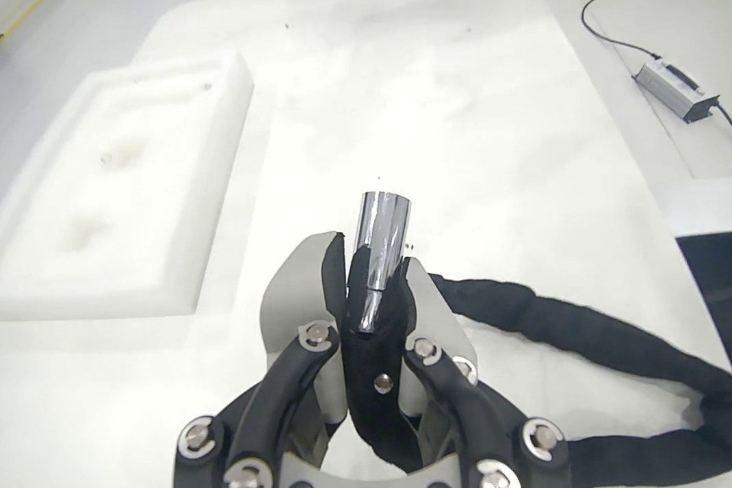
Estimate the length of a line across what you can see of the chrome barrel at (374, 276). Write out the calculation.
True span ≈ 5.4 cm
Edges: (365, 333), (388, 192)
Span in the image = √((388 - 365)² + (333 - 192)²) = 143 px
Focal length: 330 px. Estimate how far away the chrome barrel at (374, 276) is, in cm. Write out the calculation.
Distance from the camera = focal length × true span / span in the image = 330 × 5.4 / 143 = 12.5 cm
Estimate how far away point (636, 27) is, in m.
1.33
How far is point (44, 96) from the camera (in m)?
1.58
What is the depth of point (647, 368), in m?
0.19
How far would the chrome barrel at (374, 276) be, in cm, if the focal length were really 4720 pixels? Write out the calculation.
Distance from the camera = focal length × true span / span in the image = 4720 × 5.4 / 143 = 178.2 cm
